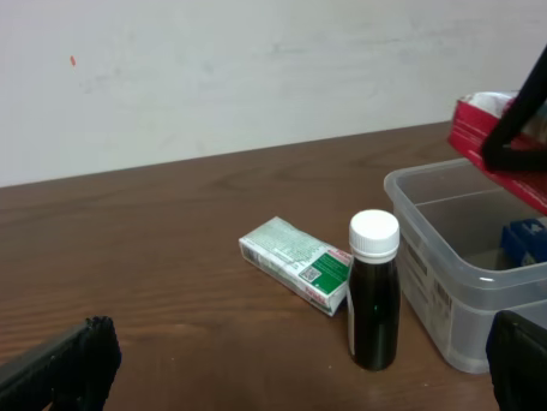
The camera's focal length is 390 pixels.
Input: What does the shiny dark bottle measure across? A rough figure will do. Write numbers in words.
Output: three centimetres
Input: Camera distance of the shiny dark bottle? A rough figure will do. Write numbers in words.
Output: twenty-three centimetres
